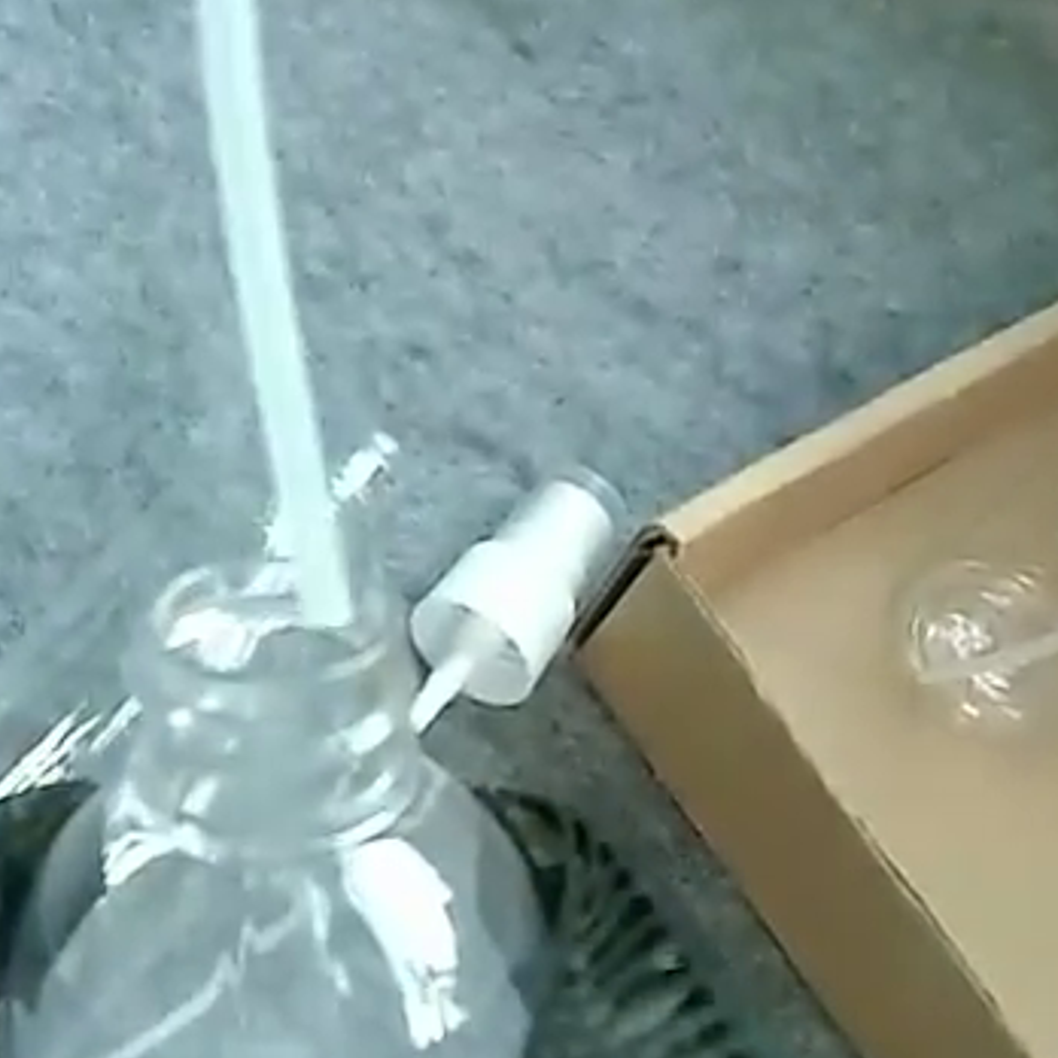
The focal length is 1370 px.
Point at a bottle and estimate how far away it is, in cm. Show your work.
Location: (272, 989)
Opposite edges: (25, 918), (539, 918)
Apparent size = 539 - 25 = 514 px
Actual size ≈ 3.9 cm
Distance from the camera = focal length * actual size / apparent size = 1370 * 3.9 / 514 = 10.4 cm
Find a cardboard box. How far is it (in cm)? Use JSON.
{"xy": [1035, 928], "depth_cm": 22.8}
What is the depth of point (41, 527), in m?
0.232
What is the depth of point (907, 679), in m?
0.248
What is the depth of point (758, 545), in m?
0.237
